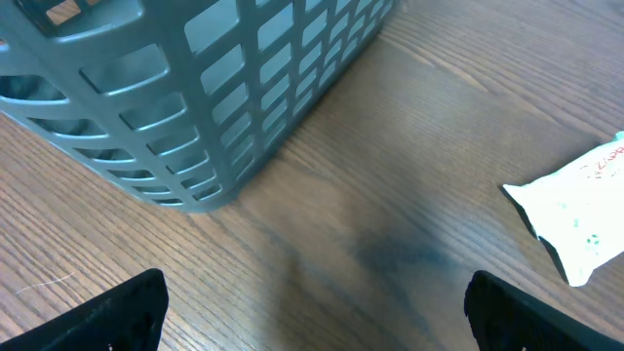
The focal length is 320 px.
closer one (point (x=306, y=307), point (x=361, y=208)): point (x=306, y=307)
farther-by point (x=476, y=132) vs point (x=607, y=157) (inches): 2.1
point (x=273, y=231) range from camera (inches): 9.8
